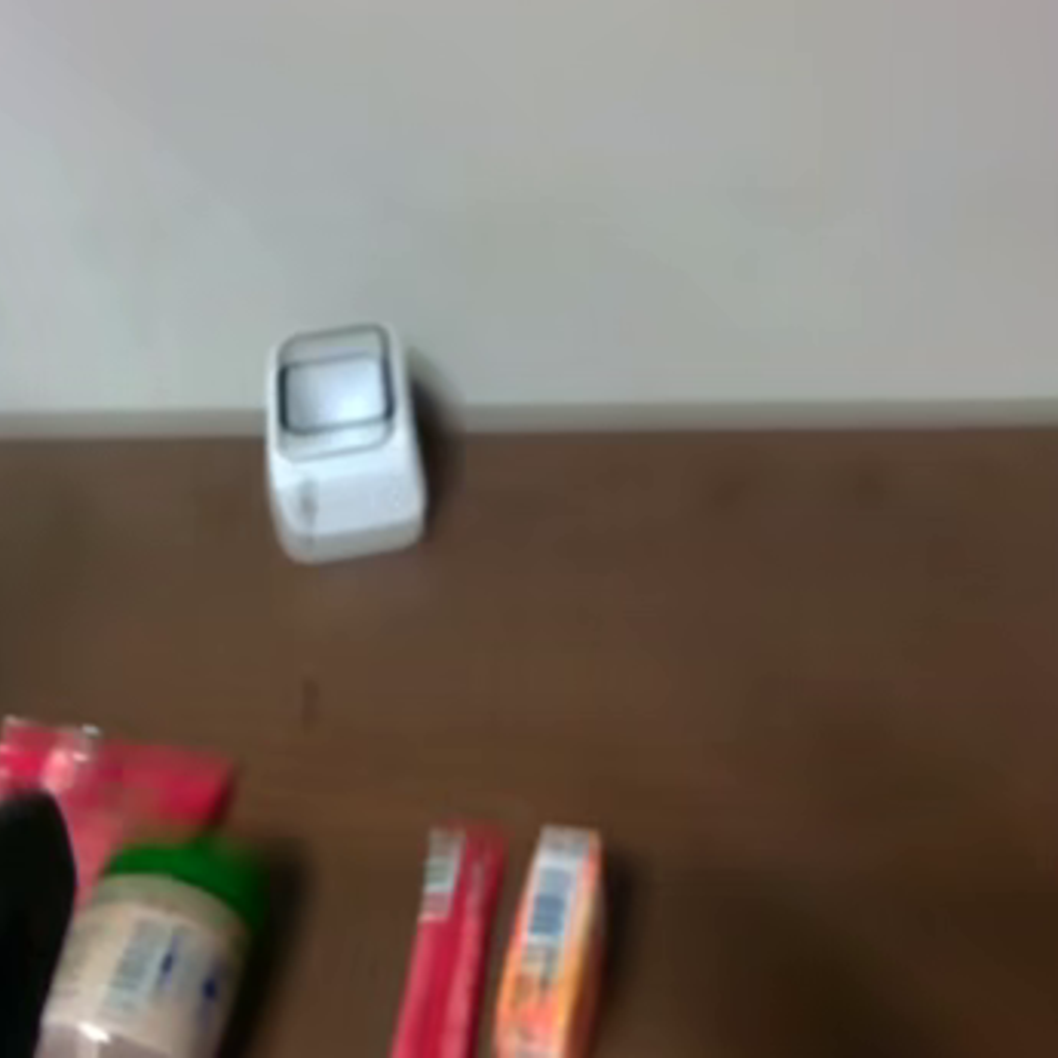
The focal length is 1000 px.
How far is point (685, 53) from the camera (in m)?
0.562
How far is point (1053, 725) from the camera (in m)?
0.462
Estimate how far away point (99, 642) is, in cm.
57.0
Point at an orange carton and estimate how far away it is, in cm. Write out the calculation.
Location: (547, 998)
Edges: (514, 938), (599, 952)
Size in pixels = √((599 − 514)² + (952 − 938)²) = 86 px
Real size ≈ 3.1 cm
Distance = focal length × real size ÷ size in pixels = 1000 × 3.1 ÷ 86 = 36.0 cm
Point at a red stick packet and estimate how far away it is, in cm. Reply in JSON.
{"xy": [464, 847], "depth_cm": 42.8}
